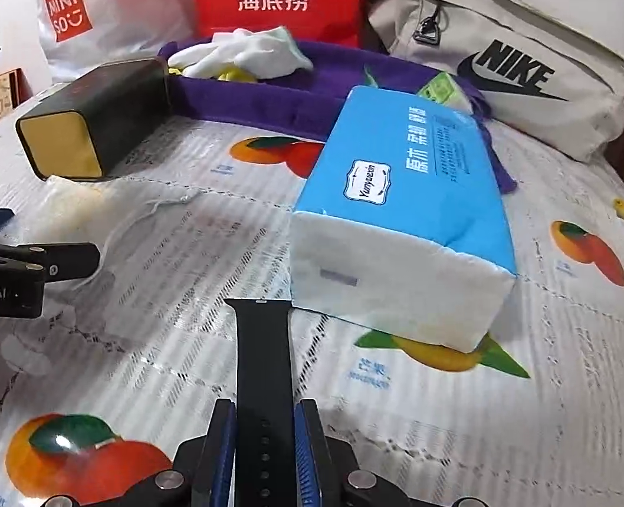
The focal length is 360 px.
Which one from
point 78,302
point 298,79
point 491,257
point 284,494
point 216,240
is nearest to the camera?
point 284,494

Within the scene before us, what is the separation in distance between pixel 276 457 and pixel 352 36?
0.489m

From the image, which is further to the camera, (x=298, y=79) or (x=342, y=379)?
(x=298, y=79)

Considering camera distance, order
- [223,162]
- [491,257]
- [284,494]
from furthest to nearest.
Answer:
1. [223,162]
2. [491,257]
3. [284,494]

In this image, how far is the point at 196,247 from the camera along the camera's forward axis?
18.8 cm

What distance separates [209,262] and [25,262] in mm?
92

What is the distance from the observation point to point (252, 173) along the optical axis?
9.59 inches

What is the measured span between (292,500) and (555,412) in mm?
131

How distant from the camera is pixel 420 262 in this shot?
129mm

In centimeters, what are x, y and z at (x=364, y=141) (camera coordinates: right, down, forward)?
(2.5, -5.3, 16.4)

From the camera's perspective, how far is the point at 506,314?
173 mm

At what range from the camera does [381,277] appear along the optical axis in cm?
13.9

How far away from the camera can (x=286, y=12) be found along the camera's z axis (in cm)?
41.2

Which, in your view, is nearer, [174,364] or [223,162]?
[174,364]

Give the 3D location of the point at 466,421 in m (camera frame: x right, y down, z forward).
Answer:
(0.066, 0.066, 0.130)

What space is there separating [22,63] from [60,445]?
37.21 inches

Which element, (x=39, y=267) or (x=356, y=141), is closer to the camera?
(x=39, y=267)

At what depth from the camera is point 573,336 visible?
0.549ft

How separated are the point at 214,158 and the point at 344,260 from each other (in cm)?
15.9

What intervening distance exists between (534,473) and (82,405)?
0.196 m

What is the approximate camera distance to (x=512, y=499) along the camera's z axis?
4.13 inches

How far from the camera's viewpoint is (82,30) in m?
0.367

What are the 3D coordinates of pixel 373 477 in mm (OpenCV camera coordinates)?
(16, 50, 71)
